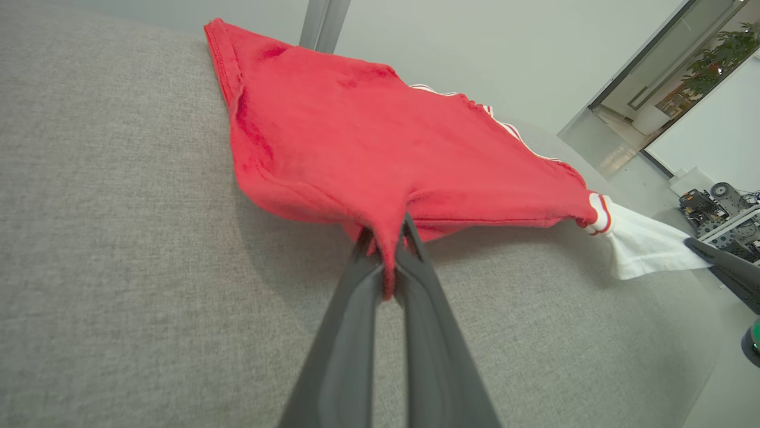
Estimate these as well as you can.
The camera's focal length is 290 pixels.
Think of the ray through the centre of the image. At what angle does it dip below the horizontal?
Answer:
44 degrees
